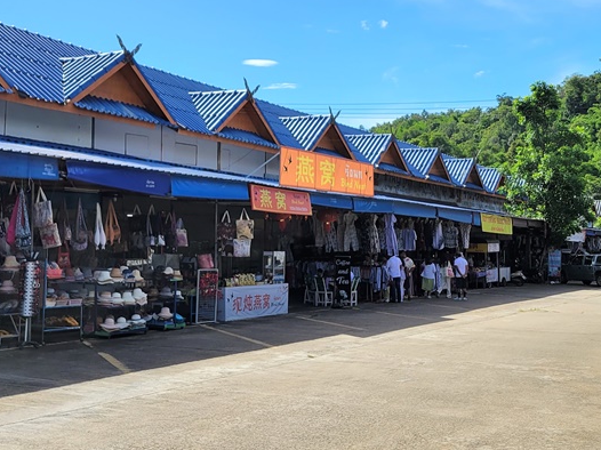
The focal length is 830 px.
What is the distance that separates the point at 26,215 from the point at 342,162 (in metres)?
12.6

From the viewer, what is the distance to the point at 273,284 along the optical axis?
20.6m

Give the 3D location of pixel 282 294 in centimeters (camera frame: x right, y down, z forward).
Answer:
(-46, 171, 2095)

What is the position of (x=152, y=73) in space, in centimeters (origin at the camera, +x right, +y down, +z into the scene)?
(-443, -452, 2432)

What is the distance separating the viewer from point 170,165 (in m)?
20.8

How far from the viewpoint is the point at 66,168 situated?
12.8 m

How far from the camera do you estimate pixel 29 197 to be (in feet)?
45.7

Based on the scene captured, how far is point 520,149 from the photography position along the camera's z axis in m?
46.9

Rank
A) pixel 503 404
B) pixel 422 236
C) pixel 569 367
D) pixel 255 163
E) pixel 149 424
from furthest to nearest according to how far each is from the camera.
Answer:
pixel 422 236, pixel 255 163, pixel 569 367, pixel 503 404, pixel 149 424

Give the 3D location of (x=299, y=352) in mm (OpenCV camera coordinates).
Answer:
(-23, 2137, 14245)

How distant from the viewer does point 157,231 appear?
1675 cm

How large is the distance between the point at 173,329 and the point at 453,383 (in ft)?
23.5

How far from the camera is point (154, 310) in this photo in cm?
1690

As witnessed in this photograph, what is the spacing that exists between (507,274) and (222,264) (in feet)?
75.1

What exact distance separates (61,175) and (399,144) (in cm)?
2574

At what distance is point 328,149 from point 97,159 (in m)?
15.1

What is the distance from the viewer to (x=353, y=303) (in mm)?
24575

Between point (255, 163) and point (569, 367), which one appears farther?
point (255, 163)

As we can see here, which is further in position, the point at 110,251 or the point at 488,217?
the point at 488,217

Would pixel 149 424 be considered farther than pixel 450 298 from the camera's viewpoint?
No

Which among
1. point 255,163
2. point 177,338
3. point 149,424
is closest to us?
point 149,424

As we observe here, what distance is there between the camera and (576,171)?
44114mm

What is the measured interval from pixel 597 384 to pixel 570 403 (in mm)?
1678
